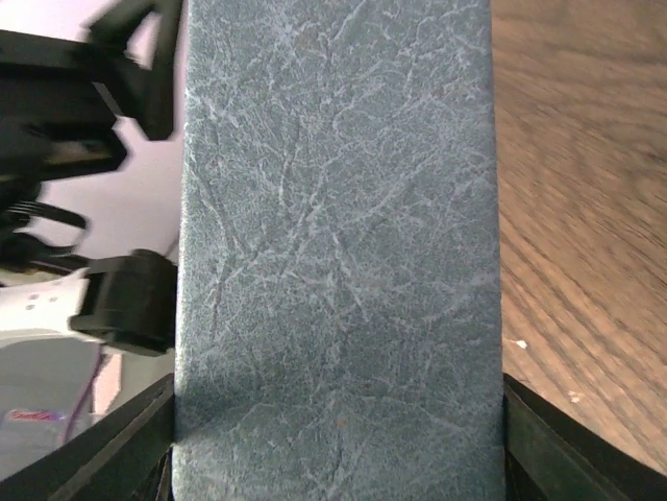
I want to know how far the case at column 336, row 231 is from the camera.
Answer:
Roughly 8.1 cm
How far into the scene is the point at column 275, row 185, counting from the camera?
Answer:
Roughly 8.2 cm
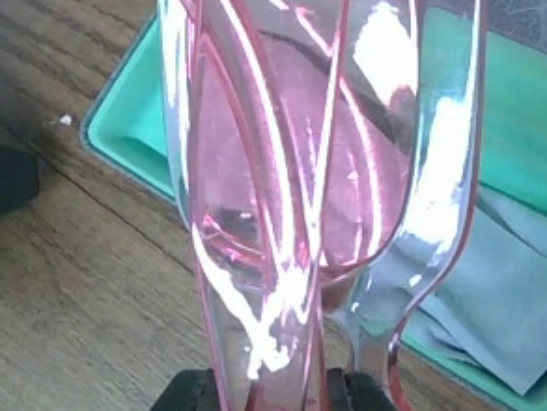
I want to know how far the folded sunglasses at column 303, row 58 is from the camera.
Answer:
Roughly 8.8 cm
How far into the scene is the light blue cloth at column 536, row 283, counting from the camera?
Answer:
Roughly 19.5 cm
